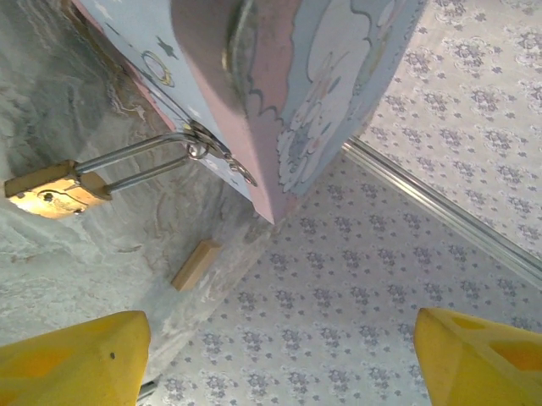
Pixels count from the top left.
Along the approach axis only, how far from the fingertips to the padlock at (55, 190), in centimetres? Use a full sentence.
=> Along where the gripper points, the separation between its tips and the padlock at (55, 190) is 4.7 centimetres.
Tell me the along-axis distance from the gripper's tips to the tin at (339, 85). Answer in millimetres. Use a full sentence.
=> The tin at (339, 85) lies ahead of the gripper tips, along the gripper axis, by 70 millimetres.
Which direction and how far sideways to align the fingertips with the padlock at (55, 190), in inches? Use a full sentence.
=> To line the gripper up with the padlock at (55, 190), it needs to move 3.4 inches to the left.
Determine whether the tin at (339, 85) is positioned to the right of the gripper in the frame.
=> Yes.
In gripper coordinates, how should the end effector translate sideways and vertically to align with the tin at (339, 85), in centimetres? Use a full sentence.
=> The alignment correction needed for the tin at (339, 85) in gripper coordinates is 2.3 centimetres to the right and 5.7 centimetres up.
